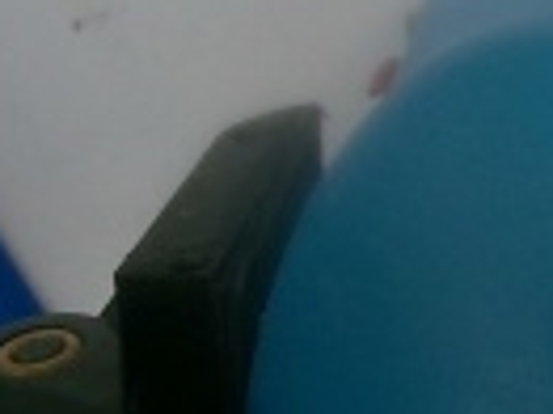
Comparing the spot at <6, 259> and the spot at <238, 323>, the more distant object is the spot at <6, 259>.
The estimated depth of the spot at <204, 247> from the camera is 3 inches.
The spot at <204, 285> sits 3 inches from the camera.
Along the camera's viewing axis, the spot at <128, 162> is 10 inches out.
The spot at <289, 331> appears at a camera distance of 3 inches.
The range from the camera to the spot at <40, 251> is 11 inches.
